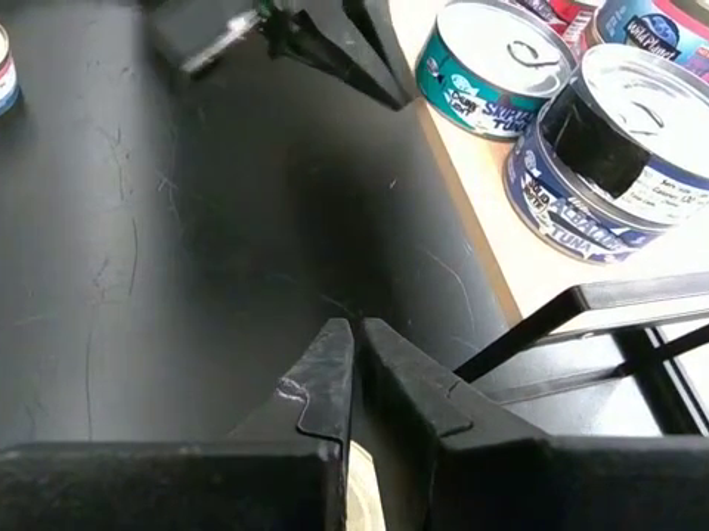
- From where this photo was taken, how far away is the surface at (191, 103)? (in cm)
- About 41.9 cm.
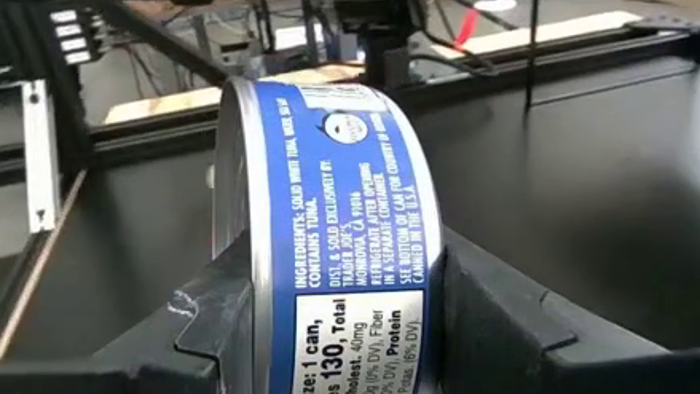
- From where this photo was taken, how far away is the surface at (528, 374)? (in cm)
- About 6.7 cm.
